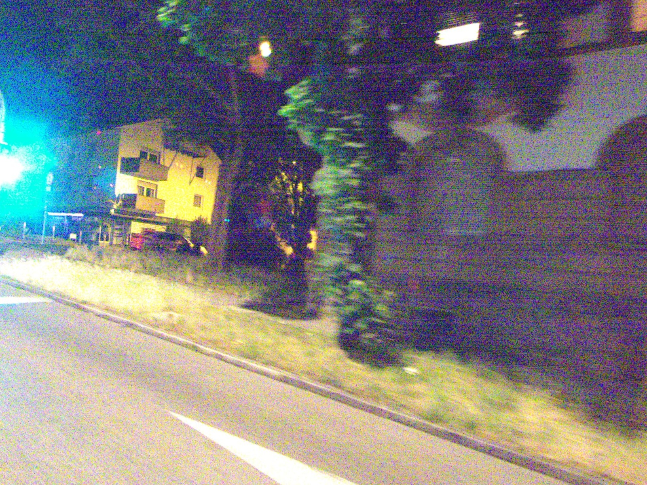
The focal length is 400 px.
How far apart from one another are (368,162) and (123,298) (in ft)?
15.9

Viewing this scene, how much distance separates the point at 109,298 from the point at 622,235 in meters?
8.77

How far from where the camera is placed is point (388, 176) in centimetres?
571

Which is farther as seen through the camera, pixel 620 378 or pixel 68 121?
pixel 68 121

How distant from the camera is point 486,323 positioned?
699 centimetres

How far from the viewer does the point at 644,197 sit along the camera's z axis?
20.4 ft

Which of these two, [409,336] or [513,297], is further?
[409,336]

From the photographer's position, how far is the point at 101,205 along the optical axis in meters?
31.5

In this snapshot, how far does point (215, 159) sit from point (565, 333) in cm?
3722

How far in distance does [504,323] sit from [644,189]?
9.47 feet

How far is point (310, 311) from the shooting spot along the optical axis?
28.8ft

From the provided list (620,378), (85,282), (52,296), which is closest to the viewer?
(620,378)

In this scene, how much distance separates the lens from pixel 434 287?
747cm

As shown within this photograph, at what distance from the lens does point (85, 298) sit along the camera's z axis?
23.9 ft

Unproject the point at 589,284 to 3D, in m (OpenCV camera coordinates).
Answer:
(4.20, 0.64, 6.33)

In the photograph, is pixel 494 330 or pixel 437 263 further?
pixel 437 263

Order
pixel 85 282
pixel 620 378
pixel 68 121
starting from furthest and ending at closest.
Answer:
pixel 68 121, pixel 85 282, pixel 620 378

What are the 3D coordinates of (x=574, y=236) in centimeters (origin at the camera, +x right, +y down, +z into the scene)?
(405, -9, 650)

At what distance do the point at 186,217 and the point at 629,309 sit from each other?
116 feet

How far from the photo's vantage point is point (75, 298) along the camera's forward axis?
7.34 m

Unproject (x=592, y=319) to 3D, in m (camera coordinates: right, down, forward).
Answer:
(4.18, 1.16, 6.23)

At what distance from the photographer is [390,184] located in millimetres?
8144

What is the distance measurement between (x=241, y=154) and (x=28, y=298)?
749 cm
